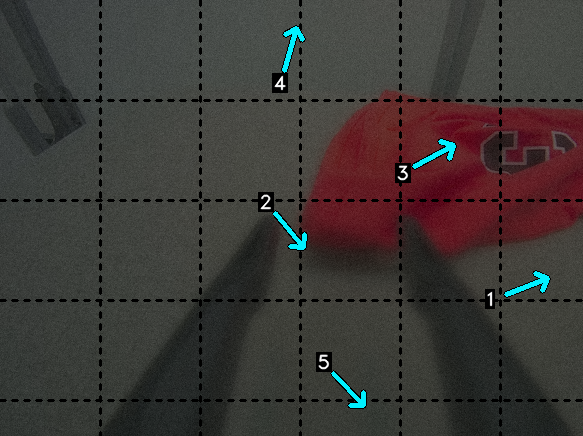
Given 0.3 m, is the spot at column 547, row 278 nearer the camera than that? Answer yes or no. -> yes
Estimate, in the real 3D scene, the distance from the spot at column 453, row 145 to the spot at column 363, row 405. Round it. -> ~0.20 m
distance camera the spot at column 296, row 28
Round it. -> ~0.63 m
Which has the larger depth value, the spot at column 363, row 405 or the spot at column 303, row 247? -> the spot at column 303, row 247
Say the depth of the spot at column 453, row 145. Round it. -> ~0.23 m
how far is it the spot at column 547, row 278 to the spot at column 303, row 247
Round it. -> ~0.15 m
